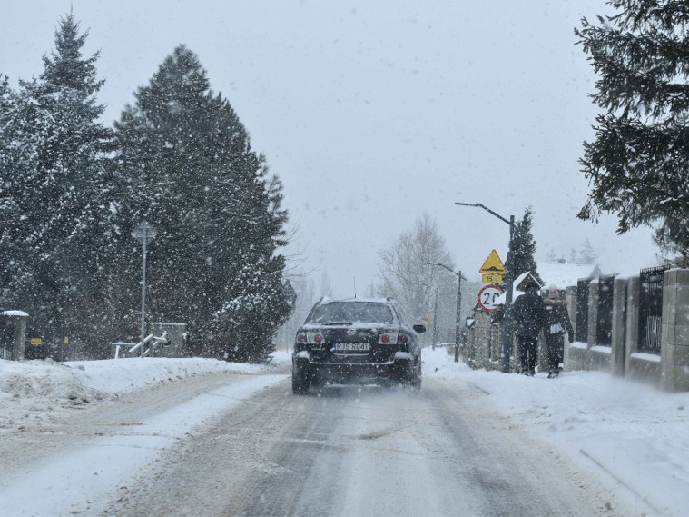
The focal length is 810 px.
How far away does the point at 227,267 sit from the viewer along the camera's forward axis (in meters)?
38.1

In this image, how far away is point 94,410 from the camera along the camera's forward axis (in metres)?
9.38

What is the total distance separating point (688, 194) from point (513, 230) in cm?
1215

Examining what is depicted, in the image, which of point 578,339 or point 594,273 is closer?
point 578,339

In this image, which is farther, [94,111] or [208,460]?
[94,111]

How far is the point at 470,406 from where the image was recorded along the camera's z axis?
10.9 meters

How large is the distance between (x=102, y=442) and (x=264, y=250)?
32.6 metres

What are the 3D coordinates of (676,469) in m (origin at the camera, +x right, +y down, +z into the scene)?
(2.38, 1.51, 5.83)

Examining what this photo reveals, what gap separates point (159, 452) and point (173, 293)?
85.4 feet

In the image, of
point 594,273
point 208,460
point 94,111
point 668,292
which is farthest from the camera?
point 594,273

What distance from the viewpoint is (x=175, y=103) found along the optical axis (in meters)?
42.1

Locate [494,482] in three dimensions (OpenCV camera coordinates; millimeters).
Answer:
(1082, 1620, 5873)

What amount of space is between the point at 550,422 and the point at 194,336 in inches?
1066

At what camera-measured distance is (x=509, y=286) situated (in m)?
22.1

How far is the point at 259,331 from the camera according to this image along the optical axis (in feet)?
121

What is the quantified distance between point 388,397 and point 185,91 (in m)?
33.4

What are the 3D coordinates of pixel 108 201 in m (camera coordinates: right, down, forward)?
(-10.53, -2.55, 36.17)

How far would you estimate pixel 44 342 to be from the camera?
33.8 m

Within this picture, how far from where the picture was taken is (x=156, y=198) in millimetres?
36239

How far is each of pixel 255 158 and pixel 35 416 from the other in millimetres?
36252

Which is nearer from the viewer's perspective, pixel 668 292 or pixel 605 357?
pixel 668 292

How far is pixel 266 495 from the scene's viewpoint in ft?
17.3

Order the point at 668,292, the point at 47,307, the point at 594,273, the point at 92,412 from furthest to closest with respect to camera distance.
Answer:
the point at 594,273 → the point at 47,307 → the point at 668,292 → the point at 92,412
